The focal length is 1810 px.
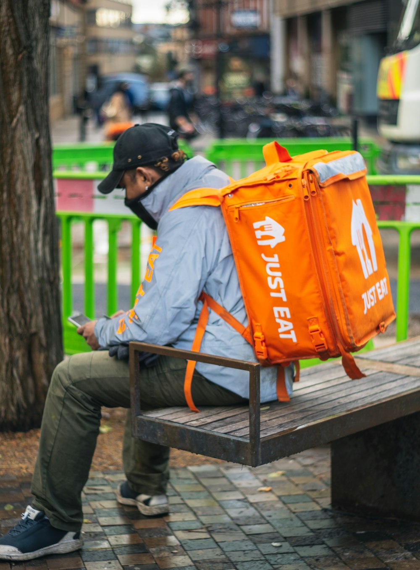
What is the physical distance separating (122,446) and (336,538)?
2.18 m

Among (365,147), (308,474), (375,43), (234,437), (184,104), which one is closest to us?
(234,437)

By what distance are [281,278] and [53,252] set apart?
11.4ft

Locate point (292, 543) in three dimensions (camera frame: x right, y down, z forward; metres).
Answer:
(0.32, 0.99, 6.95)

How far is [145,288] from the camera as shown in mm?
6281

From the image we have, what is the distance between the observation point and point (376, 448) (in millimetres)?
7336

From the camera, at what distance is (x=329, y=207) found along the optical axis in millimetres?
5680

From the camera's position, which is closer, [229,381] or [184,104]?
[229,381]

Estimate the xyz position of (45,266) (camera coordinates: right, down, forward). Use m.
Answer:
(-0.83, -0.09, 9.07)

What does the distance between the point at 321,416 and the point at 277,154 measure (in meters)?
0.91

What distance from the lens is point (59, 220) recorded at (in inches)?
789

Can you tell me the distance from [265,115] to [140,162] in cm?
4042

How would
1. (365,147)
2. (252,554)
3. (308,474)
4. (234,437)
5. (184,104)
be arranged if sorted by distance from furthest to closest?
(184,104), (365,147), (308,474), (252,554), (234,437)

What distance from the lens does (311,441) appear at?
19.8 ft

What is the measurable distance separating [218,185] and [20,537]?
146 centimetres

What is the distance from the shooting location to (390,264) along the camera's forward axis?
60.6 ft

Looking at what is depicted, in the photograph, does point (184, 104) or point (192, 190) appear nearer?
point (192, 190)

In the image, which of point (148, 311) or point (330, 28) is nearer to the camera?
point (148, 311)

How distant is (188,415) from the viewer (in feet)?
20.4

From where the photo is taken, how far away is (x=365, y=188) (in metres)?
6.39

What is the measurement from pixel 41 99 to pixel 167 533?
2672mm

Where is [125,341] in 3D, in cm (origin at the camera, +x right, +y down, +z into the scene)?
(-29, 20, 629)

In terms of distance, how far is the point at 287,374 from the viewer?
21.5 ft
